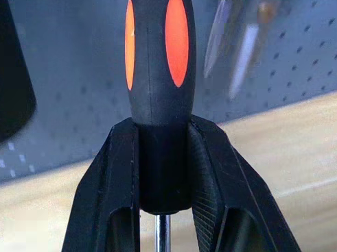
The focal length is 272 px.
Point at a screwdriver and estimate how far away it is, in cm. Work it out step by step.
Location: (160, 59)
Edge pixels: (132, 112), (190, 112)
Apparent span = 190 − 132 = 58 px
Actual span ≈ 1.9 cm
Distance from the camera = focal length × actual span / apparent span = 272 × 1.9 / 58 = 8.9 cm
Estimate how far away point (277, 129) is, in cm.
31.4
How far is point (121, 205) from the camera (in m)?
0.06
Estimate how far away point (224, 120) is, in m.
0.35
